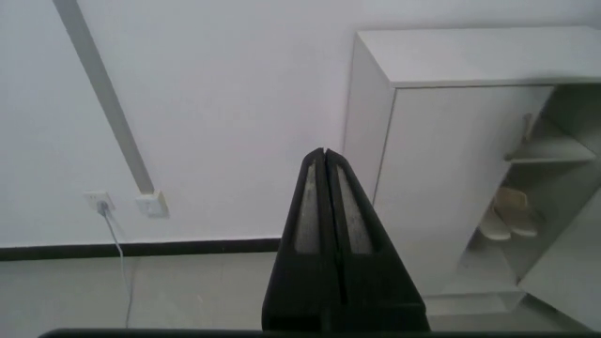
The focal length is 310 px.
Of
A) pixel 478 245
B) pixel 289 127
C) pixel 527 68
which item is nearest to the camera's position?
pixel 527 68

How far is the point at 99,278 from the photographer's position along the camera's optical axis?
951mm

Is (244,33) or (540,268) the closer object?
(244,33)

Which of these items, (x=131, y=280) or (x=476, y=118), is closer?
(x=476, y=118)

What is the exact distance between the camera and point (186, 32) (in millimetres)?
582

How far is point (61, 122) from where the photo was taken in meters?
0.689

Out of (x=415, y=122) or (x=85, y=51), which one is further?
(x=85, y=51)

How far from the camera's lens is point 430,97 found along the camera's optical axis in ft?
1.341

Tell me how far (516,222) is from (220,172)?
0.715m

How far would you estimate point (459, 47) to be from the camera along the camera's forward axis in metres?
0.497

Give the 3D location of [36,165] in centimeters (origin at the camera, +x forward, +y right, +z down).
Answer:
(76.0, -65.0, -1.6)

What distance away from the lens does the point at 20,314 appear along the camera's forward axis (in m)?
0.879

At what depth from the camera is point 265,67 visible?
0.633 m

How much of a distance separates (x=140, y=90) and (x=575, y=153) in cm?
88.8

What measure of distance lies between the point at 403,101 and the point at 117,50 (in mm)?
542

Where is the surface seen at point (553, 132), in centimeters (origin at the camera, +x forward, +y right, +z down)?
(66.2, 54.6, -8.5)

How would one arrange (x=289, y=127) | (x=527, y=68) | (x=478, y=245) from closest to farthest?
(x=527, y=68) < (x=289, y=127) < (x=478, y=245)

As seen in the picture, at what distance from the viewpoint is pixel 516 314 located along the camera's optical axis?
0.888 meters

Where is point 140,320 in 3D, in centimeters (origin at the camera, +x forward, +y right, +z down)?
(86.8, -44.9, 41.8)

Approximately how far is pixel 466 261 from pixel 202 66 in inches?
32.84

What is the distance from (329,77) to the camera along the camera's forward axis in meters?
0.654

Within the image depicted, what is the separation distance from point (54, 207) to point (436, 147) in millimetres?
976

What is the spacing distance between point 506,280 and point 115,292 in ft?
3.628
